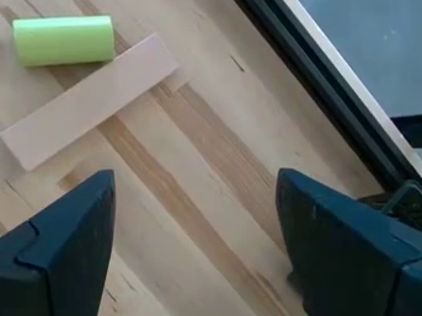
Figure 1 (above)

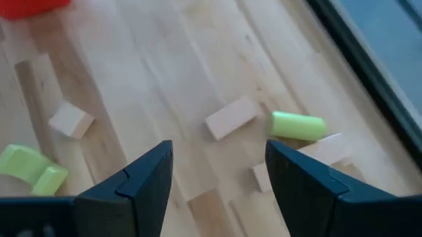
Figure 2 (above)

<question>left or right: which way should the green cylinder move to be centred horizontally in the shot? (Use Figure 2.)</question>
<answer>left</answer>
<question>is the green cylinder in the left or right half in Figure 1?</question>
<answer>left</answer>
